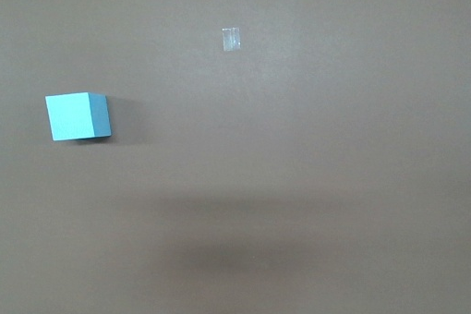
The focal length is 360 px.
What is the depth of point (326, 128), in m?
0.54
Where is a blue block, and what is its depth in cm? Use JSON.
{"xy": [79, 116], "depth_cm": 48.4}
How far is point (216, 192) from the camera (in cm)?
56.5
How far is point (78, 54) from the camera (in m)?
0.52
